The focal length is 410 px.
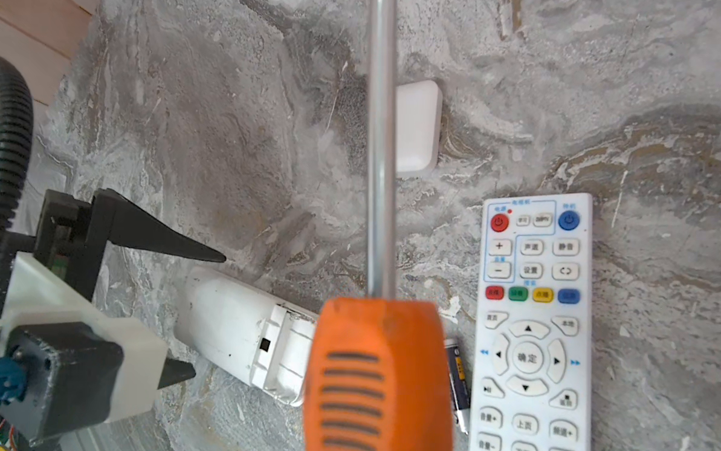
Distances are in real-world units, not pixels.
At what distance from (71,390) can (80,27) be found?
0.623m

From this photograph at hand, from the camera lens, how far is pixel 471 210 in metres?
0.223

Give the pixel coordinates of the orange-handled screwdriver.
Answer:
(376, 404)

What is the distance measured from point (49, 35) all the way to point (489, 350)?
68.8cm

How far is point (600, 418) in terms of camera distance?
0.554 feet

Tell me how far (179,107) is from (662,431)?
1.362 ft

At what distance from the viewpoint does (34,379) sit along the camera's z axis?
141 millimetres

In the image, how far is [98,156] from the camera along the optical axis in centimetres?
44.8

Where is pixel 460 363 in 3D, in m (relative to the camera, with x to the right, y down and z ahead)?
(0.050, 0.065, 0.198)

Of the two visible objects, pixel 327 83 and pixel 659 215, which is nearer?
pixel 659 215

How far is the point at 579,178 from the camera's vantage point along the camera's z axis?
0.199 metres

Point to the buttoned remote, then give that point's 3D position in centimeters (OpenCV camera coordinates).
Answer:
(531,404), at (7.3, 7.2, 16.7)

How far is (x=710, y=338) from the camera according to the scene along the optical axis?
0.158 metres

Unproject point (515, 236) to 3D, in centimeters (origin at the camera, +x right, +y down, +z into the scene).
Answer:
(7.4, 0.5, 19.2)

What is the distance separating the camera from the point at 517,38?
0.235 meters

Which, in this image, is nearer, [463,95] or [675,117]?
[675,117]

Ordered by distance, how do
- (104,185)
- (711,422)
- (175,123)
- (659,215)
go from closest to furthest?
(711,422) → (659,215) → (175,123) → (104,185)

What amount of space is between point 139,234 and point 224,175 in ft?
0.383

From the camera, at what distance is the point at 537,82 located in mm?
222
